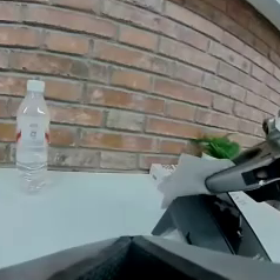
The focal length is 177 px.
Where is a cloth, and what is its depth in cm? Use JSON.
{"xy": [185, 181], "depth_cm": 27.5}
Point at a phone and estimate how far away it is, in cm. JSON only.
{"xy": [215, 216], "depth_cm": 23.0}
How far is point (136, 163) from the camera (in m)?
0.553
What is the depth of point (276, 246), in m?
0.286
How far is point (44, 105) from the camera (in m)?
0.315
